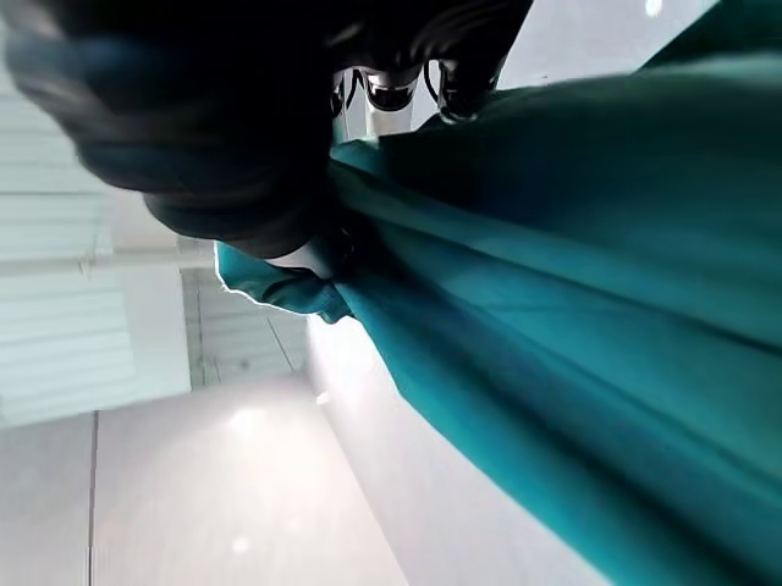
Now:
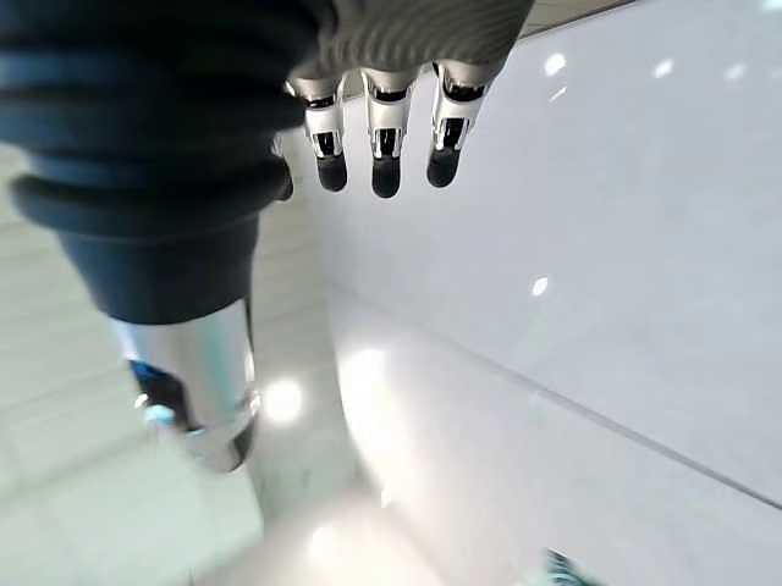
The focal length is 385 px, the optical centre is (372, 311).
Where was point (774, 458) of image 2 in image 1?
out of view
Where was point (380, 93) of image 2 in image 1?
moved
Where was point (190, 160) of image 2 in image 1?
on the gripper
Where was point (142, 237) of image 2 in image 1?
on the gripper
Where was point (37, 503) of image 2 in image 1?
out of view
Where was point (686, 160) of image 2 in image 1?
out of view
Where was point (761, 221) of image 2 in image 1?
out of view
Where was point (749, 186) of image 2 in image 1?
out of view
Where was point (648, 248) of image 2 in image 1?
out of view
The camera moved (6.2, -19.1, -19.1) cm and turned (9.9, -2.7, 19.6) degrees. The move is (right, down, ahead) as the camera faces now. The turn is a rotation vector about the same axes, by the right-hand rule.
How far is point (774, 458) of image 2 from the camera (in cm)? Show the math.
Same point in image 1: out of view, so can't triangulate
Estimated depth ≈ 50.4 cm
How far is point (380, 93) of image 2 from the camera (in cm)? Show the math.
Same point in image 1: it moved, so can't triangulate
Estimated depth ≈ 14.3 cm
